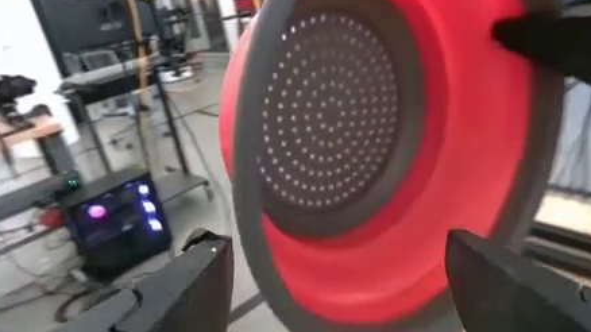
(1) hey which is further back, the surface at (x=267, y=159) or the surface at (x=162, y=313)
Solution: surface at (x=267, y=159)
(2) Nearer to camera: the surface at (x=302, y=54), or the surface at (x=4, y=273)?
Solution: surface at (x=302, y=54)
(3) How far into the scene is the surface at (x=346, y=292), counting from the camera? Use m. Just the number.
Solution: 0.203
